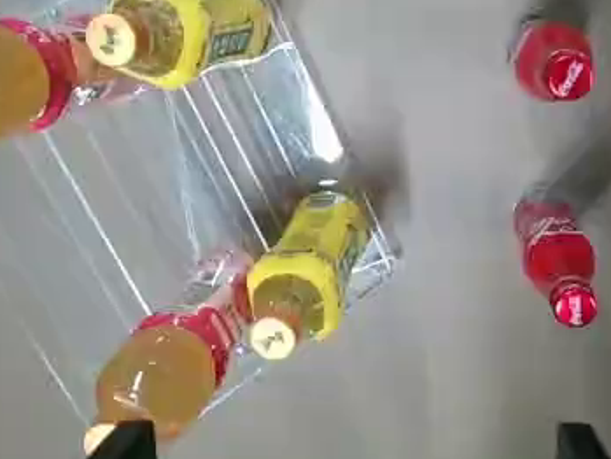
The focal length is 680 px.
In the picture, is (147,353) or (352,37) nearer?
(147,353)

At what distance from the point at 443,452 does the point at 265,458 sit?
189 mm

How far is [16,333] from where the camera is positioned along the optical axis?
74.7 centimetres

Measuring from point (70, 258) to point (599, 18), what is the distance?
536 millimetres

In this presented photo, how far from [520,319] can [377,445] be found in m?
0.20

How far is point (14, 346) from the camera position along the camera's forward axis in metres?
0.75

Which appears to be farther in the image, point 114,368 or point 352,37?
point 352,37

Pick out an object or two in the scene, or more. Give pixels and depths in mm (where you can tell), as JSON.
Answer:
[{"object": "acrylic shelf", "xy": [212, 158]}, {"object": "cola", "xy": [552, 62], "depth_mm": 372}]

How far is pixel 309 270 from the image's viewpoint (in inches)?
17.93

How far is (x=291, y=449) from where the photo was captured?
72.2 centimetres

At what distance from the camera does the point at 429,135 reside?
0.58 m

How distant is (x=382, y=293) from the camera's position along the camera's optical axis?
0.64 m

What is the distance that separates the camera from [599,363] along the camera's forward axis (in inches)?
24.17

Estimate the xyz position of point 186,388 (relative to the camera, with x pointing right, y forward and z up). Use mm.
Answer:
(-68, 411, -92)

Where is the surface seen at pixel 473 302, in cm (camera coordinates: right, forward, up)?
(15.7, 62.1, -6.8)

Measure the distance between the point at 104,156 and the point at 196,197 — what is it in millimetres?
93

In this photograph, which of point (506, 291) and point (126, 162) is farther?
point (126, 162)

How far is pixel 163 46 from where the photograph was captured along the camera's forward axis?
0.41 meters
